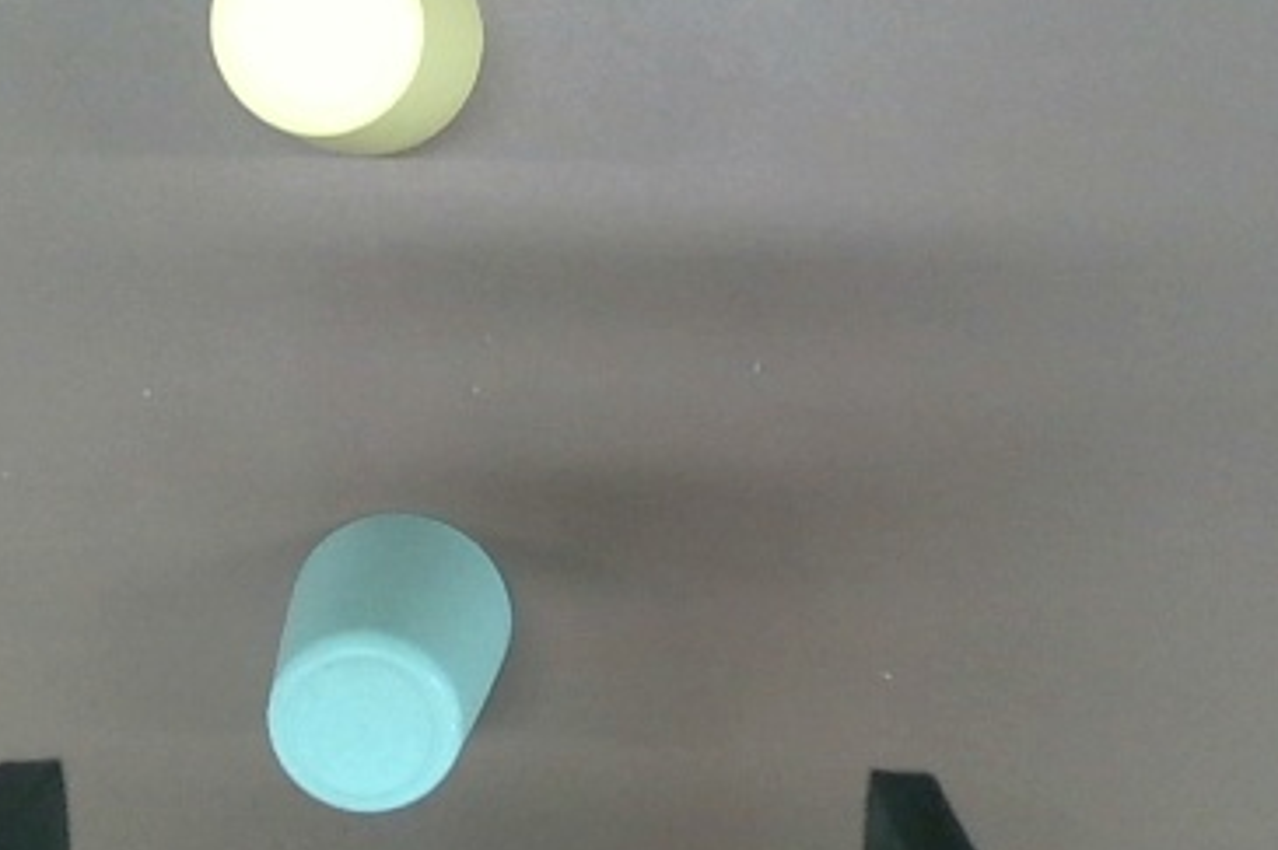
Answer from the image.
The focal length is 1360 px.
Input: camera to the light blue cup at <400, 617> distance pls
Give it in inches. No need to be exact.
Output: 16 in.
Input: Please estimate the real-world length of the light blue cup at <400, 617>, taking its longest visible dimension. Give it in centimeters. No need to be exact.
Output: 10 cm.
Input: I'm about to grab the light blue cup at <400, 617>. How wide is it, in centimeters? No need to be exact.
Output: 6 cm.
